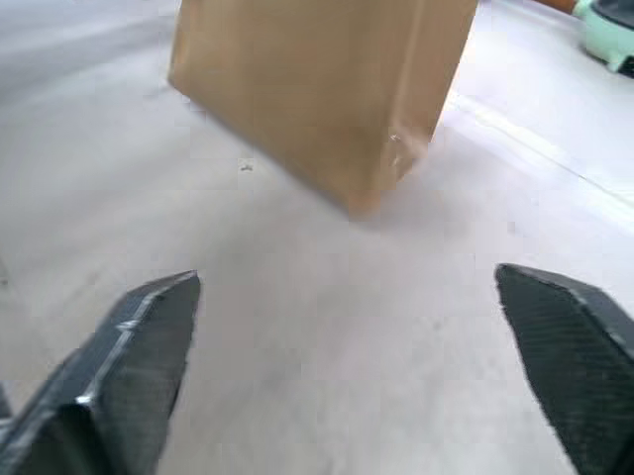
Q1. Straight-line distance, the spot at (626, 33) to the spot at (572, 394)?
(a) 477 millimeters (b) 230 millimeters (c) 987 millimeters
A1. a

Q2. Say how far the spot at (598, 446) is from the spot at (516, 202).
(a) 218 millimeters (b) 147 millimeters
A2. a

Q3. How far is the spot at (270, 176) from where the picture was taken?
(a) 170 millimeters (b) 241 millimeters (c) 343 millimeters
A3. b

Q4. does the spot at (572, 394) sit further than 110 millimeters away from the lens
(a) Yes (b) No
A4. b

